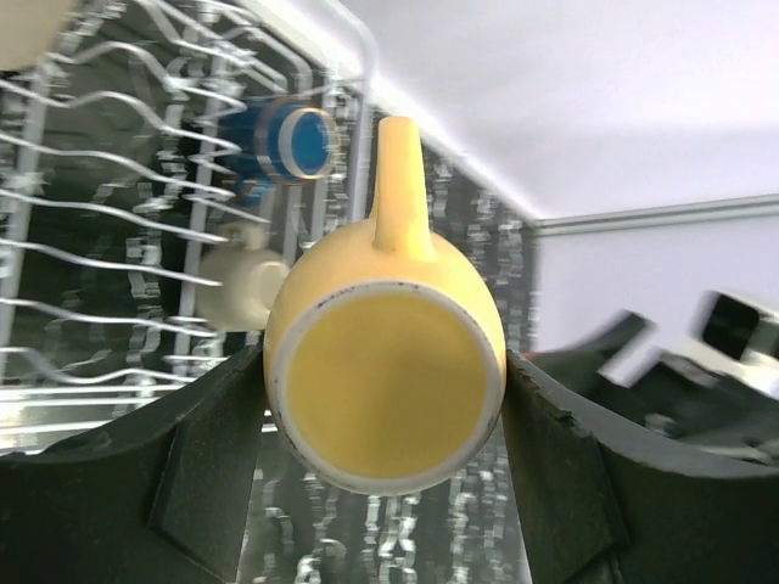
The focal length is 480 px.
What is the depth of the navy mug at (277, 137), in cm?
34.4
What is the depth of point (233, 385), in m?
0.110
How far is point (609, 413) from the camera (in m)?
0.095
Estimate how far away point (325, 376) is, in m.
0.114
